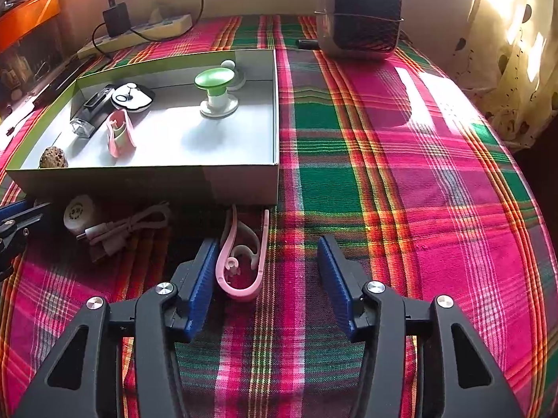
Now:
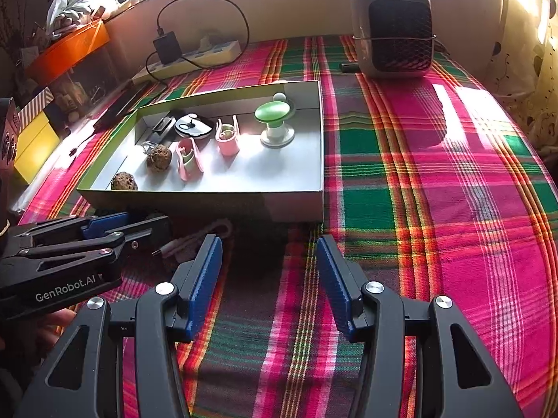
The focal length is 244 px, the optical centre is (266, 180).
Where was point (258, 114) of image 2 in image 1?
[198, 81]
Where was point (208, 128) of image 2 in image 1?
[148, 100]
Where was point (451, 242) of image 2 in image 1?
[425, 229]
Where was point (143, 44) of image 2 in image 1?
[92, 17]
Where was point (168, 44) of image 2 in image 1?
[117, 15]
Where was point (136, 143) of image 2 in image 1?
[72, 117]
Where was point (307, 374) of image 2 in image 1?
[273, 389]
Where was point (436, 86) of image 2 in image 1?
[399, 69]
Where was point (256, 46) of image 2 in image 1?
[209, 21]
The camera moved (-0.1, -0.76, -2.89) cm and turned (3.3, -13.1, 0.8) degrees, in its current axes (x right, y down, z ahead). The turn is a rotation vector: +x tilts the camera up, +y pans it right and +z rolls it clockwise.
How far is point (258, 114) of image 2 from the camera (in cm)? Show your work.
Match in image 1: (198, 81)
Lens distortion: too large to triangulate
Estimated depth ≈ 21.6 cm
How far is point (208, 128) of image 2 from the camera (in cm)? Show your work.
Match in image 1: (148, 100)
Lens distortion: too large to triangulate
Estimated depth ≈ 25.8 cm
